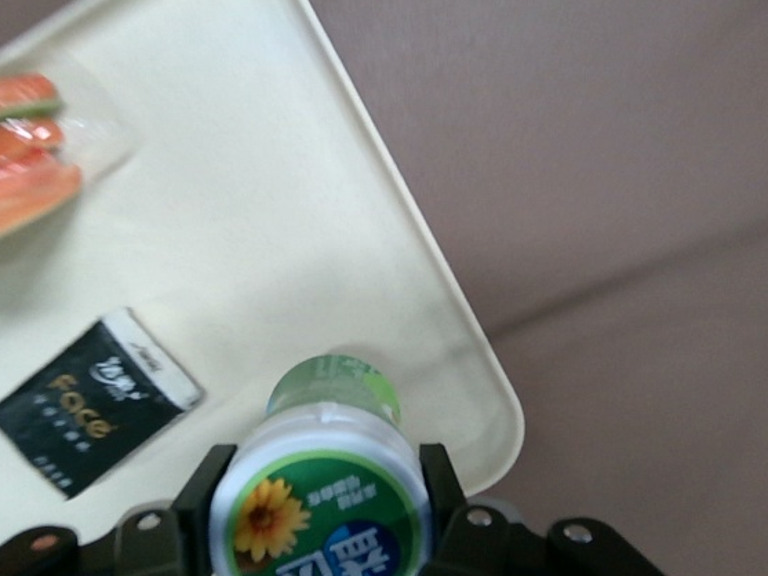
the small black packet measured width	2.0 inches
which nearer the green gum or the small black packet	The green gum
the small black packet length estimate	2.9 inches
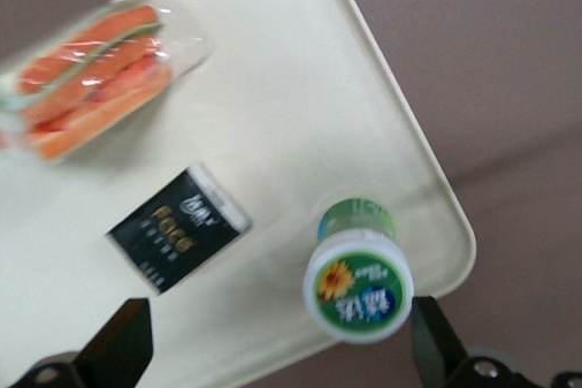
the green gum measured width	1.9 inches
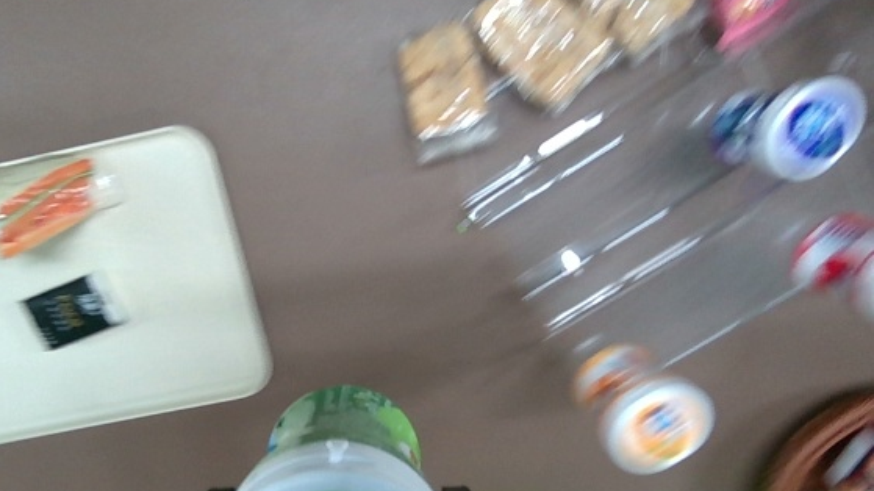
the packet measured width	2.1 inches
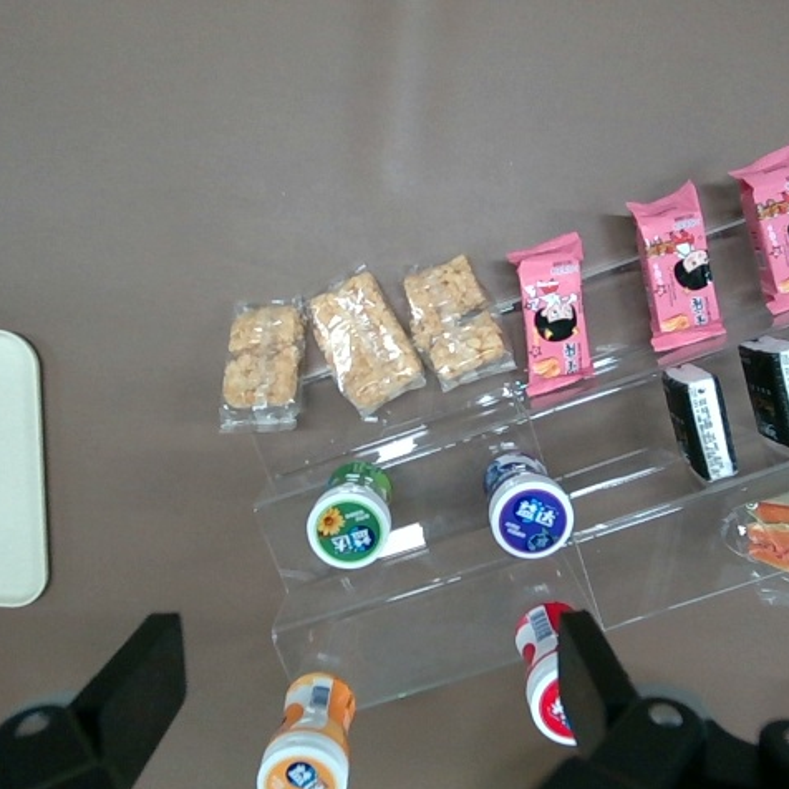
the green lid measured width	2.1 inches
